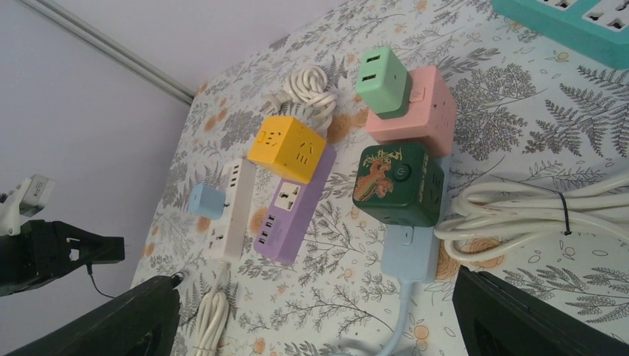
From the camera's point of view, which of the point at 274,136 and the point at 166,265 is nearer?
the point at 274,136

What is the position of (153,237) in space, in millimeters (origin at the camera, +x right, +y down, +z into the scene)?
(-333, 116, 649)

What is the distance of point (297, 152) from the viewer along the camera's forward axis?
14.23 inches

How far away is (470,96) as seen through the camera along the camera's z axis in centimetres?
33.2

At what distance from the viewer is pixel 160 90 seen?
79.6 centimetres

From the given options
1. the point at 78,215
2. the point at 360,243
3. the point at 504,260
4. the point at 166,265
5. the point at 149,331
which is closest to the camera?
the point at 149,331

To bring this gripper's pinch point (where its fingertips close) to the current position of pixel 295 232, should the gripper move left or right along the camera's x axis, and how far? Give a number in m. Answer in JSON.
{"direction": "left", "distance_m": 0.027}

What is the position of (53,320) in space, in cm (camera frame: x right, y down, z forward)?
(-47.2, 25.2, 56.8)

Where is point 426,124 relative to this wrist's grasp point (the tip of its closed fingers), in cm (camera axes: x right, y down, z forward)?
(8.6, -7.9, 15.6)

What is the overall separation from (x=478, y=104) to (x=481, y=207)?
0.135 m

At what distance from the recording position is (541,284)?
0.236 metres

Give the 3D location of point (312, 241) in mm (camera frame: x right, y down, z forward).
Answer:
(-4, 73, 387)

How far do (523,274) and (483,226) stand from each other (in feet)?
0.164

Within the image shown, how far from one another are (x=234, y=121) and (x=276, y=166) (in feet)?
1.041

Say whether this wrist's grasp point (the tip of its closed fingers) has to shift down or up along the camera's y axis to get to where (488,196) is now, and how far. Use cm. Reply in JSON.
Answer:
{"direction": "up", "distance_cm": 2.1}

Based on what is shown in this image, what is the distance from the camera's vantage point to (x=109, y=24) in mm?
664

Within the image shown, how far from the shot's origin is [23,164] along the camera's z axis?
0.569m

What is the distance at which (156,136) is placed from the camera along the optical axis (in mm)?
771

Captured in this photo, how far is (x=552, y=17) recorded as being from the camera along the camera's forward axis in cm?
27.9

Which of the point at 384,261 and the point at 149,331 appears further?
the point at 384,261

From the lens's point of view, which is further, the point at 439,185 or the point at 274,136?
the point at 274,136

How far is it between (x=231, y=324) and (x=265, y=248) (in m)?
0.123

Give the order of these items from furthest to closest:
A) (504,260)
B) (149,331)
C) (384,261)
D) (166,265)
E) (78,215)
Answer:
1. (78,215)
2. (166,265)
3. (384,261)
4. (504,260)
5. (149,331)

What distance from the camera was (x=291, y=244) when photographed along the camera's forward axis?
15.18 inches

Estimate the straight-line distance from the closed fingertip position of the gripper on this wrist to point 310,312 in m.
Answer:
0.278

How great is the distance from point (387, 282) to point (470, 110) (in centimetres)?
19.4

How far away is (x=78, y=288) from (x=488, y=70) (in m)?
0.761
